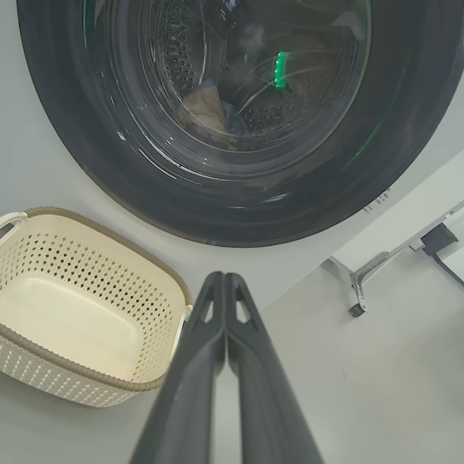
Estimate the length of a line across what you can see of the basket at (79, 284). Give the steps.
True size ≈ 22.5 cm
Opposite edges: (33, 386), (105, 228)
Apparent size = √((105 - 33)² + (386 - 228)²) = 174 px
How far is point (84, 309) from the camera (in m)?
0.499
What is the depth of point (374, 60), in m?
0.330
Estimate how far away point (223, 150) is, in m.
0.425
